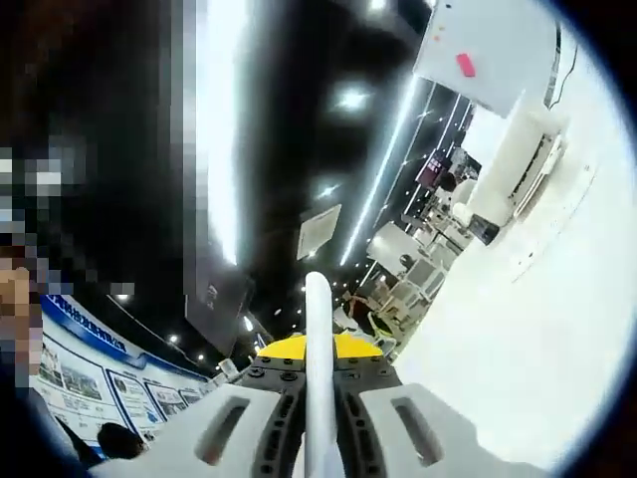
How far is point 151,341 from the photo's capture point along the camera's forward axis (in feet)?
7.705

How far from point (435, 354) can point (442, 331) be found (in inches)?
3.61

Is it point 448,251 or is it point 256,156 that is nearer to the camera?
point 256,156

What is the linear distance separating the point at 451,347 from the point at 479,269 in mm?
287

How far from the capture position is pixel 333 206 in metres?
3.470

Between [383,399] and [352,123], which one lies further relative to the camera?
[352,123]

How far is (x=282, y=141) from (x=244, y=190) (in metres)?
0.720

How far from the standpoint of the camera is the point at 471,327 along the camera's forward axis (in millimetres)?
294

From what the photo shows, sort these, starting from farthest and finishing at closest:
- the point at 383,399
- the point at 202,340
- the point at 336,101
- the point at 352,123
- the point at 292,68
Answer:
the point at 202,340 > the point at 352,123 > the point at 336,101 > the point at 292,68 > the point at 383,399

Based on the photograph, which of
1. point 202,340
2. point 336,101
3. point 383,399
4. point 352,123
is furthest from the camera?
point 202,340

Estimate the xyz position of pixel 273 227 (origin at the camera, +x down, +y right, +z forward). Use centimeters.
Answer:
(-20.6, -66.2, 295.7)

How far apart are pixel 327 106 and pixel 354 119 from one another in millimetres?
557

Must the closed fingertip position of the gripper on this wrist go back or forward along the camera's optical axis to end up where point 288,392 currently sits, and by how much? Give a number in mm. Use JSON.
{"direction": "back", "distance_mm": 70}

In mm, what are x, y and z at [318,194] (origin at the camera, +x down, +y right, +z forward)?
(-723, -22, 3161)

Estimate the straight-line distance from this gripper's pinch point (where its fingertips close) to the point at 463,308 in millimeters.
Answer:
446

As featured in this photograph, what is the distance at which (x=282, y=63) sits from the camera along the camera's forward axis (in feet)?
5.071

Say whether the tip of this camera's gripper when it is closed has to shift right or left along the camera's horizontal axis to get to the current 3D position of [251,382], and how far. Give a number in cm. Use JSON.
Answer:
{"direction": "left", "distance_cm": 3.6}

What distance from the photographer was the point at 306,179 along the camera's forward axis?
2.818 metres

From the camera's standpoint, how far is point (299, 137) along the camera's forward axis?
91.60 inches

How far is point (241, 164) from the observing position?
2061mm

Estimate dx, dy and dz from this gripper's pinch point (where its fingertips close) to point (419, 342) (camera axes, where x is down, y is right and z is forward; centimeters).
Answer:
(23.8, 28.2, 38.7)

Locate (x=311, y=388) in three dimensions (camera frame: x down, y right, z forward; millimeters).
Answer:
(57, -3, 67)

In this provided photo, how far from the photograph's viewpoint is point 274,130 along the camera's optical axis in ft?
6.740

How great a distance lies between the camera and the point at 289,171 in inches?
100.25

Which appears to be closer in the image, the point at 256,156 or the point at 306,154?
the point at 256,156

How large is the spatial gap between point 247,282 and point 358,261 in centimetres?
477.0

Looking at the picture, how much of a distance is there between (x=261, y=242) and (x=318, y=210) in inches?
40.62
